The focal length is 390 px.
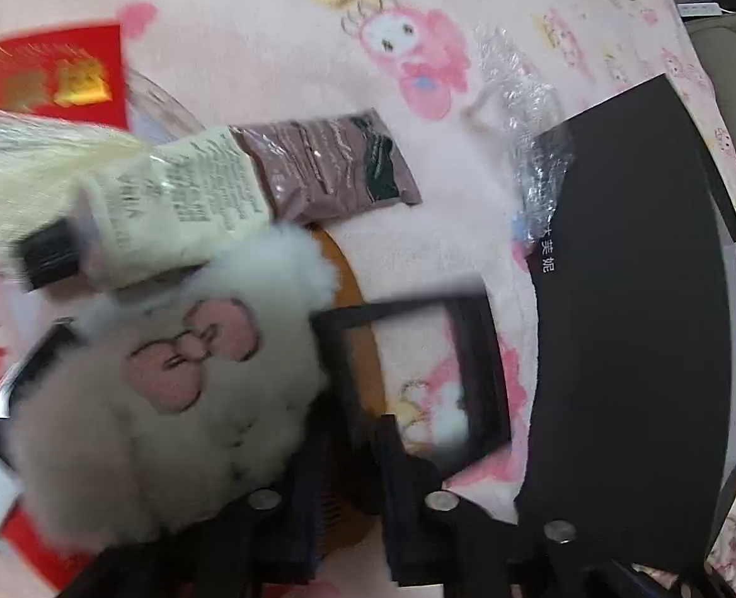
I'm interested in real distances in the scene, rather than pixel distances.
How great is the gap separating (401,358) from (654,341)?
0.373 ft

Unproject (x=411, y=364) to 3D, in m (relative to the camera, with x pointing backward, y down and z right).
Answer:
(-0.142, 0.024, 0.016)

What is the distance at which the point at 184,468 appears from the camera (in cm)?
7.3

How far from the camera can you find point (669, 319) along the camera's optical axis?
130 millimetres

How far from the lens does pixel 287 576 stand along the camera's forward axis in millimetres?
61

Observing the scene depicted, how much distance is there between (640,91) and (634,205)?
7.6 centimetres

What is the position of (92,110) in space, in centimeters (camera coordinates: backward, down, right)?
(-8.0, -5.6, -7.7)

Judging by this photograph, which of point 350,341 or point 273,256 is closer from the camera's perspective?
point 273,256

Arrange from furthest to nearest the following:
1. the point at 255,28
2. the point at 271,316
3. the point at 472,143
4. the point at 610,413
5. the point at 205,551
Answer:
the point at 472,143 > the point at 610,413 > the point at 255,28 > the point at 271,316 > the point at 205,551

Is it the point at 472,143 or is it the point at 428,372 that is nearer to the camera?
the point at 428,372

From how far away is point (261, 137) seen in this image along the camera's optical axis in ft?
0.35

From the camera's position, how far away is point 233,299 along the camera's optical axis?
0.09 m

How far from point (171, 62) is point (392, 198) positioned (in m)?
0.10

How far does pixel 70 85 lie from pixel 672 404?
0.24 metres

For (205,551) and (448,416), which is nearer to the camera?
(205,551)

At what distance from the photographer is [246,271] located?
9.5 centimetres

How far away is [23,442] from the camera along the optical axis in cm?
5.7

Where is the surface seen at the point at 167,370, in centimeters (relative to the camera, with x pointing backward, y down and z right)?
(-7.8, 1.6, -4.5)

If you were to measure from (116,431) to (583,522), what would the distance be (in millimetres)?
189

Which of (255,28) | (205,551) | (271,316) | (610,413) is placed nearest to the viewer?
(205,551)

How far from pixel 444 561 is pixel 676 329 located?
139mm

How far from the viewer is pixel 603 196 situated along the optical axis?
17.2 cm

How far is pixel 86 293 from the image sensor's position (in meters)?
0.08
